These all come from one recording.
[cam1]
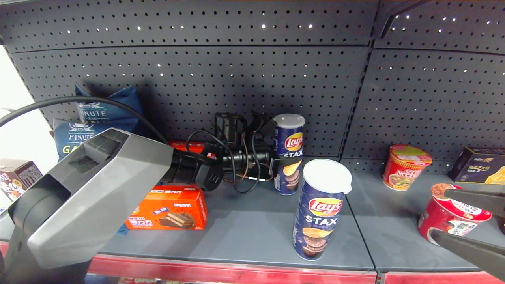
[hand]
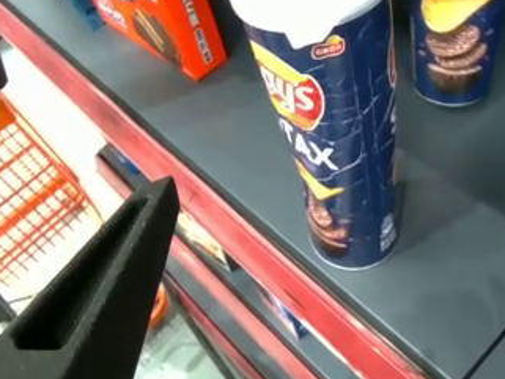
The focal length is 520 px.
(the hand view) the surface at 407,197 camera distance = 0.382 metres
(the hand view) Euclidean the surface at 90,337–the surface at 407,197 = 0.328 metres
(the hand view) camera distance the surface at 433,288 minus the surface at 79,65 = -0.247 metres
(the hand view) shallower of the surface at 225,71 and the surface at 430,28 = the surface at 430,28
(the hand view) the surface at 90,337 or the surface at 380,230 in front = the surface at 90,337
